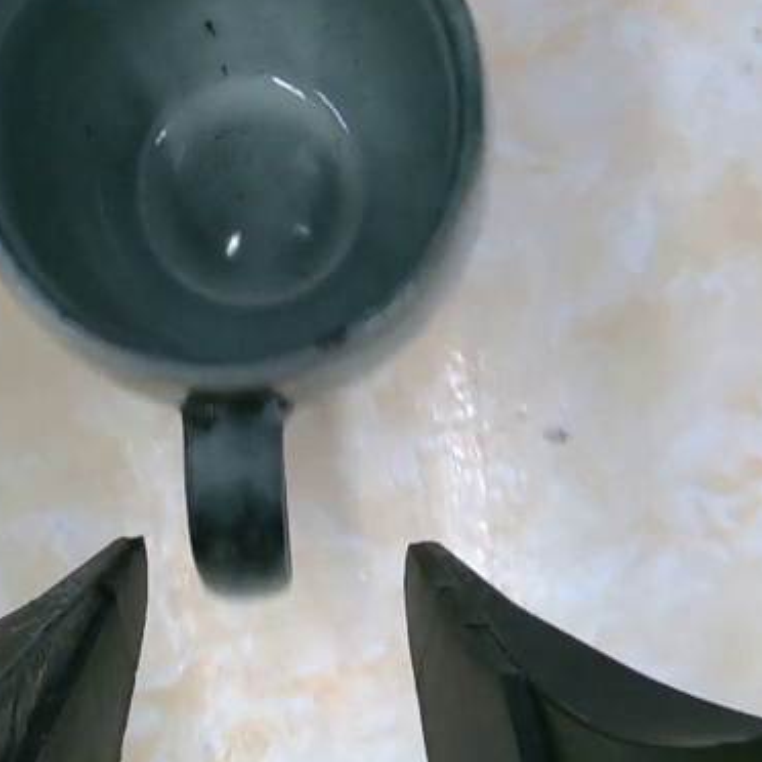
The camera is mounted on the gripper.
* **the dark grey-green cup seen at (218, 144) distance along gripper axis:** 95 millimeters.
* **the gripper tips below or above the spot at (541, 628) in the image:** Above.
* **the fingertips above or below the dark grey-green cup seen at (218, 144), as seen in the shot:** Below.
